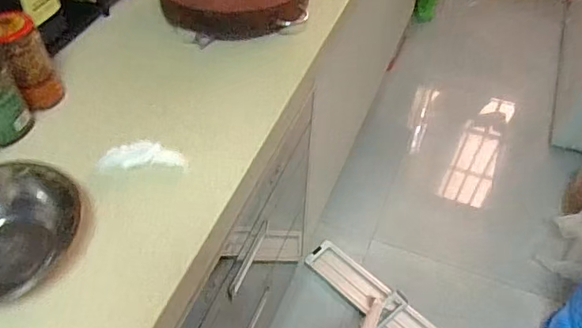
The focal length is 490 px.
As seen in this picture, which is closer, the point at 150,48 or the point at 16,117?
the point at 16,117

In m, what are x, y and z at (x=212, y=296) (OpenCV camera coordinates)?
(-0.118, 0.196, 0.715)

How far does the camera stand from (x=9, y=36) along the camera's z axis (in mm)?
610

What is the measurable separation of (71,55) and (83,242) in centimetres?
36.0

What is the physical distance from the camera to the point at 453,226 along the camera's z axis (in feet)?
5.229

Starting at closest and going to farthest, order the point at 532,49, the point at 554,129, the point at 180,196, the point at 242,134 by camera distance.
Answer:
the point at 180,196 < the point at 242,134 < the point at 554,129 < the point at 532,49

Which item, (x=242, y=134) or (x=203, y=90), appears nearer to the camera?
(x=242, y=134)

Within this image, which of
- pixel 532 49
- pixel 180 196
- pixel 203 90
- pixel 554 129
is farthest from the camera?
pixel 532 49

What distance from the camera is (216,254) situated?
66.9 cm

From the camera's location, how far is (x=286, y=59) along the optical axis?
76.6cm

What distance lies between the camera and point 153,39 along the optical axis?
80.5 cm

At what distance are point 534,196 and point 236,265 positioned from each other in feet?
4.234

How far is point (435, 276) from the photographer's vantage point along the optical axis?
1.453 m

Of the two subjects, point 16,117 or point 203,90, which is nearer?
point 16,117

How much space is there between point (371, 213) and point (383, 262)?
0.154m

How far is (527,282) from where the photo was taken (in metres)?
1.400

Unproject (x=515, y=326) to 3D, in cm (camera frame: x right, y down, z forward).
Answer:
(59.1, 43.0, 132.7)

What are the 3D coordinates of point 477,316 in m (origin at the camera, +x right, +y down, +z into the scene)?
(0.504, 0.417, 1.362)

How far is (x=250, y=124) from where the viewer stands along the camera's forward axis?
67.3 cm

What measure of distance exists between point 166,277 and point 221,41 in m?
0.413

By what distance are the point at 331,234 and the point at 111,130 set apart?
93.9 centimetres

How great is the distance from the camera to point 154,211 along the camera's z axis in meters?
0.582

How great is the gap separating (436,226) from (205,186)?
114.5 cm
